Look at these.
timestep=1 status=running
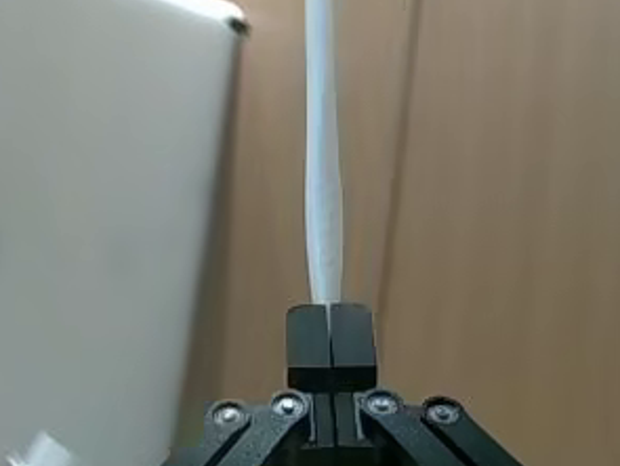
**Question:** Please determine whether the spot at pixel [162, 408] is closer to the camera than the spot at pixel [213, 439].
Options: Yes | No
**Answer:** No

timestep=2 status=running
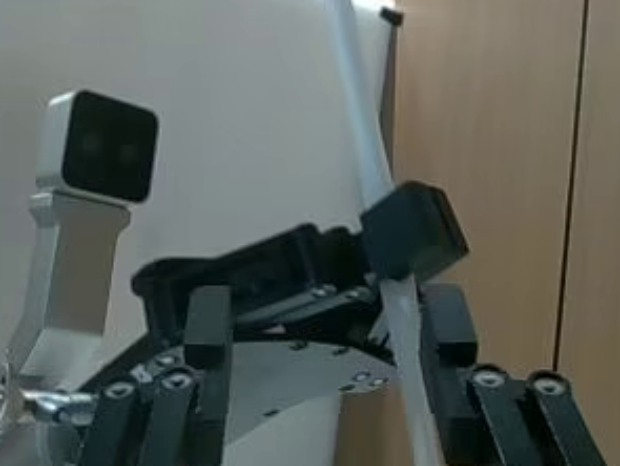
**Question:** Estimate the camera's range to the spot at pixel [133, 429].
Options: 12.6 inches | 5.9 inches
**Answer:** 5.9 inches

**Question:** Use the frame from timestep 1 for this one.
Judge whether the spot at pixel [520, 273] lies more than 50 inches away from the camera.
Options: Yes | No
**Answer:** No

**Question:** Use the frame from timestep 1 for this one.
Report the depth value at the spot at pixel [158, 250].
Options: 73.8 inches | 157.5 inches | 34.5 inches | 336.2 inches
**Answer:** 34.5 inches

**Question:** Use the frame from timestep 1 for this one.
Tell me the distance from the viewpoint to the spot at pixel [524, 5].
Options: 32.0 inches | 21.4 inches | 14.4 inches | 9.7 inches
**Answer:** 21.4 inches

